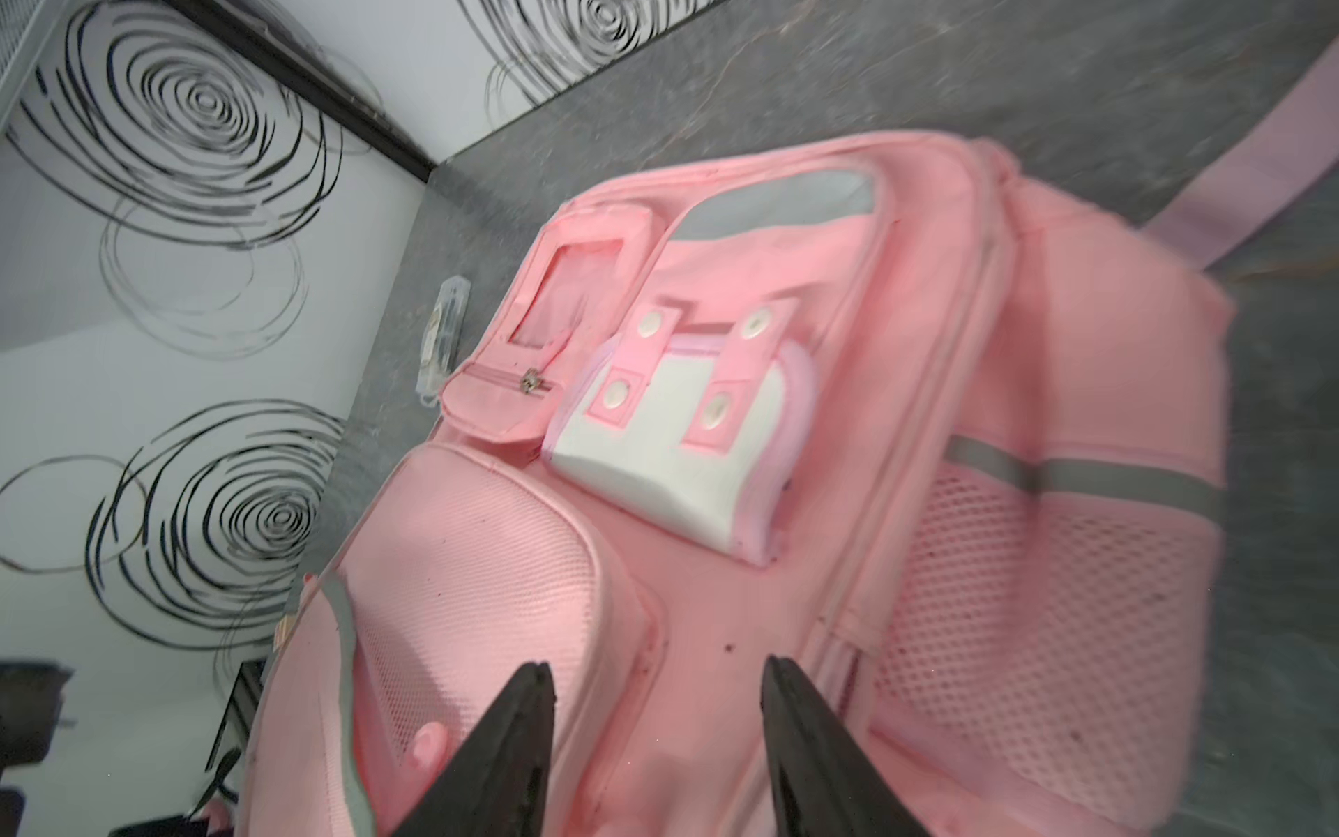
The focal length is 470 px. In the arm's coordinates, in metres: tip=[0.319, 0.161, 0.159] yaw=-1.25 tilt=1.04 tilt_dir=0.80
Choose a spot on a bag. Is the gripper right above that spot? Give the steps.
Bag: at (834, 402)
Spot straight below the gripper: (746, 667)
Gap right in the image ≈ 0.028 m
Gap up in the image ≈ 0.073 m
Image right, in the arm's axes = (cos(yaw), sin(yaw)) = (cos(-1.25), sin(-1.25)) = (0.315, -0.949)
Image up, in the arm's axes = (-sin(yaw), cos(yaw)) = (0.949, 0.315)
Move = gap right × image right + gap up × image up = 0.028 × (0.315, -0.949) + 0.073 × (0.949, 0.315) = (0.078, -0.004) m
New position = tip + move = (0.319, 0.161) + (0.078, -0.004) = (0.397, 0.157) m
Distance to move = √(0.078² + (-0.004)²) = 0.078 m
Lined up (within 0.02 m)? 0.078 ≥ 0.02, so no
